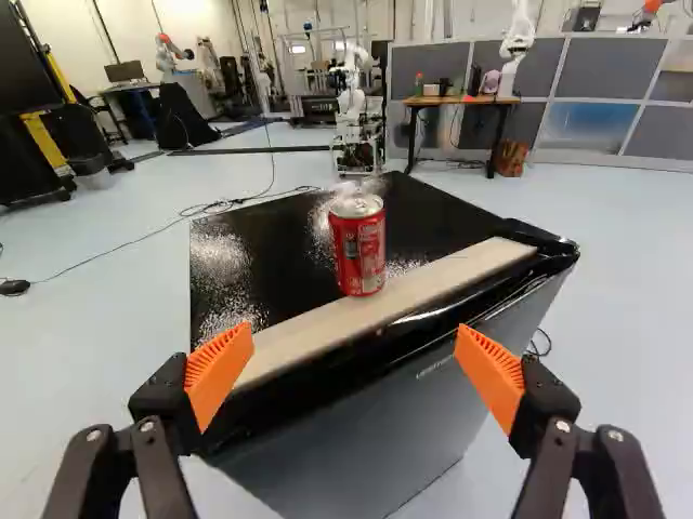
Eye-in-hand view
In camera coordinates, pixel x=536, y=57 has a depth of 2.55 m.
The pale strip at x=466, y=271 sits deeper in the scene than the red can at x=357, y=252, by 0.07 m.
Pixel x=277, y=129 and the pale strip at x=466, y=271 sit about 6.26 m from each other.
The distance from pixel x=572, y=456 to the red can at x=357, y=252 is 0.20 m.
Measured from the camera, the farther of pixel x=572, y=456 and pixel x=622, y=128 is pixel x=622, y=128.
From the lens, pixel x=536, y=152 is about 3.02 m away.
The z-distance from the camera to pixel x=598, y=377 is 1.03 m.
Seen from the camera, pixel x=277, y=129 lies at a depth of 5.48 m.
